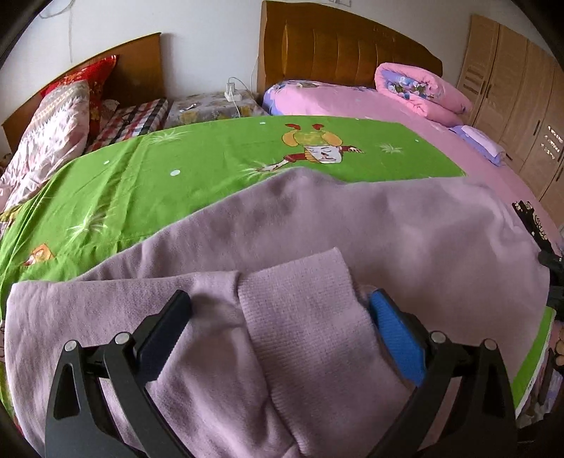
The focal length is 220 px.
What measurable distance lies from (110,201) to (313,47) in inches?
55.29

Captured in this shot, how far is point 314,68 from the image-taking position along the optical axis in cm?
107.6

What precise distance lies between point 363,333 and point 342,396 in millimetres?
33

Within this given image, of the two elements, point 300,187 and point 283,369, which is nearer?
point 283,369

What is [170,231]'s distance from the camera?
0.142 metres

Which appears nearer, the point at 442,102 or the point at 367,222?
the point at 367,222

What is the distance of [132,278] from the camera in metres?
0.117

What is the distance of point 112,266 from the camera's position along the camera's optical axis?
117 millimetres

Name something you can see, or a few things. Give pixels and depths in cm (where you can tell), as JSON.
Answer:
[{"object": "green cartoon sheet", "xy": [211, 165], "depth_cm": 24.6}, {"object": "charger", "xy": [230, 88], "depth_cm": 101.9}, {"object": "wardrobe", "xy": [510, 88]}, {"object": "pink-covered bed", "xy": [352, 102], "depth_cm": 87.0}, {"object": "rolled pink quilt", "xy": [419, 88], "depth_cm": 88.3}]

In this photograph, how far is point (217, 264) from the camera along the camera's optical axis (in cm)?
13.7

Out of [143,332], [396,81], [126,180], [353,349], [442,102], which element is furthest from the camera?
[396,81]

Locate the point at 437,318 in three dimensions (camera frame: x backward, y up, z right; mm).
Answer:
(-116, -61, 110)

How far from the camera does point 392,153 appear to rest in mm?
323

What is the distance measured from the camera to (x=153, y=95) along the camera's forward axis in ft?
3.249

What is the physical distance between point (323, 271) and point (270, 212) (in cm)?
7.1

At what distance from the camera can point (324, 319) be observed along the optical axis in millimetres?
98

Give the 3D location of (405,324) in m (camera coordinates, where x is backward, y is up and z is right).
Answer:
(-0.073, -0.037, 0.050)

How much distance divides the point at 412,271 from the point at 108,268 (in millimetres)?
219
